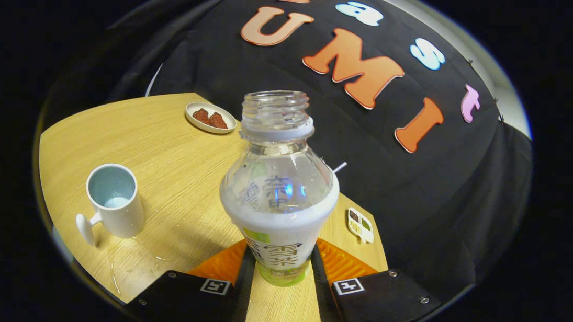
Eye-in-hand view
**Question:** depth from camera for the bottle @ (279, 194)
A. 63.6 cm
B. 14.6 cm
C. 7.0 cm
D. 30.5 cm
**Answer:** C

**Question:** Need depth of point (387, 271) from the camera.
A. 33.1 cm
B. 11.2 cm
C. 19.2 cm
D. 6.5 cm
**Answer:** D

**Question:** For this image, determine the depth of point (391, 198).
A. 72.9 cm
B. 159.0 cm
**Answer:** A

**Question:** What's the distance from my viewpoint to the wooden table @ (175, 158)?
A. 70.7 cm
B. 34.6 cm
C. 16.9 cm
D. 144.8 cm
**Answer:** B

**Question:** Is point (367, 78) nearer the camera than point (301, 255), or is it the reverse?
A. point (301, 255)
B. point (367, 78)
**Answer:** A

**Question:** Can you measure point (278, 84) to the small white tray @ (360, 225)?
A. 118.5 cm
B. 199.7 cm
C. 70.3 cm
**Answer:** C

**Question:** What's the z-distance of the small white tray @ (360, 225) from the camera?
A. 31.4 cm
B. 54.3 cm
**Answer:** B

